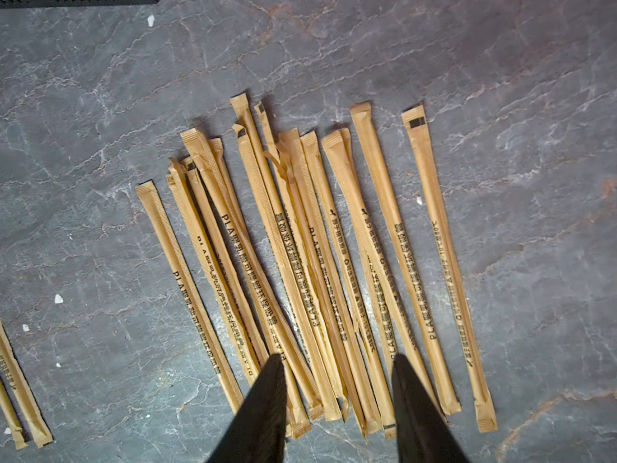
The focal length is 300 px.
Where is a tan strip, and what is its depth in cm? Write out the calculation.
Pixel: (413, 118)
Endpoints: (411, 109), (490, 431)
Apparent size = √((490 − 411)² + (431 − 109)²) = 332 px
Real size ≈ 24.0 cm
Distance from the camera = focal length × real size ÷ apparent size = 300 × 24.0 ÷ 332 = 21.7 cm
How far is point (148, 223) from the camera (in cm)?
25.3
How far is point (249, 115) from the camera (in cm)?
22.5
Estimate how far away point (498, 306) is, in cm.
23.2
